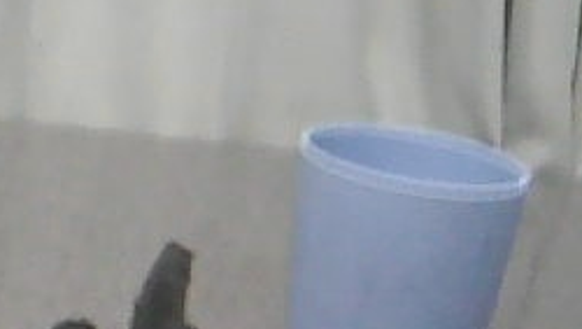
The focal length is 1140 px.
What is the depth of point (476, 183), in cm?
41.8
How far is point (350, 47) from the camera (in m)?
0.807
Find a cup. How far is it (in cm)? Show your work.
Position in the image: (406, 213)
Opposite edges: (292, 290), (491, 311)
Size in the image = √((491 - 292)² + (311 - 290)²) = 200 px
Actual size ≈ 6.7 cm
Distance = focal length × actual size / size in the image = 1140 × 6.7 / 200 = 38.2 cm
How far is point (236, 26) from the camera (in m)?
0.800
